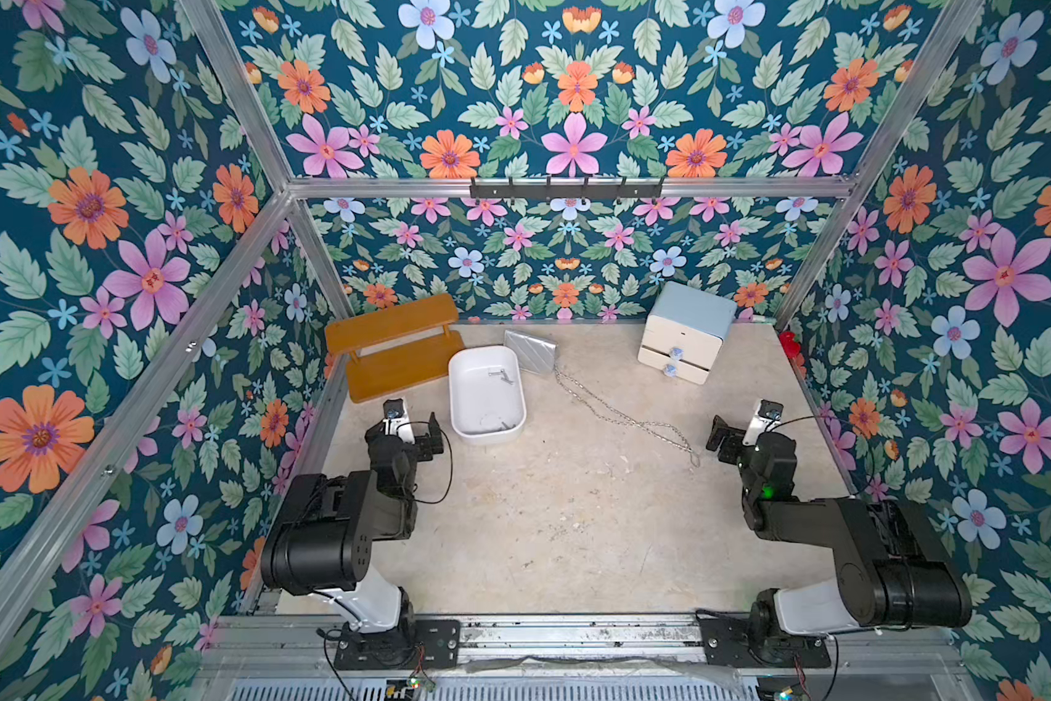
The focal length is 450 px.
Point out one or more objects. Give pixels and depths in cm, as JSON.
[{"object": "white plastic storage tray", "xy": [485, 383], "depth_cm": 110.1}, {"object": "orange wooden two-tier shelf", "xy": [404, 344], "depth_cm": 117.1}, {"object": "small white drawer cabinet", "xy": [685, 329], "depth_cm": 99.5}]
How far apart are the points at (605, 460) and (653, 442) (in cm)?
11.9
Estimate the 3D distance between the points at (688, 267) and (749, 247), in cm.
14.7
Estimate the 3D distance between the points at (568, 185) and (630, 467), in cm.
61.3
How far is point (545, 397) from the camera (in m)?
1.08
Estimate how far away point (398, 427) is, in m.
0.81
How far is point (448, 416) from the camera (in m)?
0.97
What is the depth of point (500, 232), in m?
1.05
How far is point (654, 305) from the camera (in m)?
1.05
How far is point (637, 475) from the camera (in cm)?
95.3
